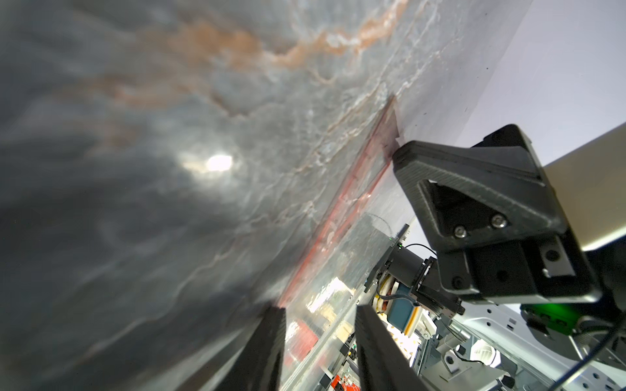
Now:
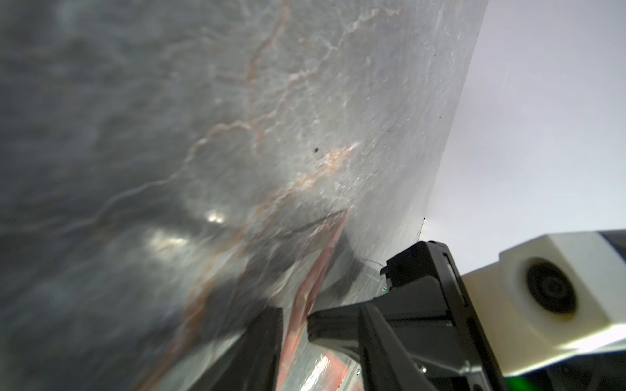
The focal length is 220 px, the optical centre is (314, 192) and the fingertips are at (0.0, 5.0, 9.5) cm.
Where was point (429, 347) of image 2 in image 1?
[521, 194]
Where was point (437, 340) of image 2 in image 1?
[529, 192]
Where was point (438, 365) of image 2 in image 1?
[528, 210]
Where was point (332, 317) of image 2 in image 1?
[429, 148]
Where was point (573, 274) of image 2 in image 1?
out of view
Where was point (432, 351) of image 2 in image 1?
[524, 197]
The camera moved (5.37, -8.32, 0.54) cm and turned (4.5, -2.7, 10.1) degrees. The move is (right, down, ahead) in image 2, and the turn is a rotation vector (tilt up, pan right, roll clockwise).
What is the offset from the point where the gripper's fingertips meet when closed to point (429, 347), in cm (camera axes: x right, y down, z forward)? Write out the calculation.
Same point in image 1: (521, 194)
Lens distortion: small
Without the rotation = (521, 194) rotated by (-4.5, 2.7, -10.1) degrees = (539, 173)
Parallax in y = 173 - 347 = -174 px
Pixels from centre = 173 - 192 = -19 px
Depth = (focal length × move down - pixels from centre × move ahead) / parallax = (220 × (-8.32) - (-19) × 0.54) / (-174) = (-1830.4 - (-10.26)) / (-174) = -1820.14 / (-174) = 10.5 cm
Right of the camera ≈ 5.5 cm
Down from the camera ≈ 6.9 cm
From the fingertips = (right, down, depth) - fingertips = (5.5, 6.9, 10.5) - (0.0, 5.0, 9.5) = (5.5, 1.9, 1.0) cm
Would closing now pinch that exact spot? no
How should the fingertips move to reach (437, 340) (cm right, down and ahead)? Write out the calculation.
Same point in image 1: (529, 192)
Lens distortion: small
Without the rotation = (529, 192) rotated by (-4.5, 2.7, -10.1) degrees = (547, 169)
Parallax in y = 169 - 340 = -171 px
Pixels from centre = 169 - 192 = -23 px
Depth = (focal length × move down - pixels from centre × move ahead) / parallax = (220 × (-8.32) - (-23) × 0.54) / (-171) = (-1830.4 - (-12.42)) / (-171) = -1817.98 / (-171) = 10.6 cm
Right of the camera ≈ 5.9 cm
Down from the camera ≈ 6.7 cm
From the fingertips = (right, down, depth) - fingertips = (5.9, 6.7, 10.6) - (0.0, 5.0, 9.5) = (5.9, 1.7, 1.1) cm
Would closing now pinch that exact spot? no
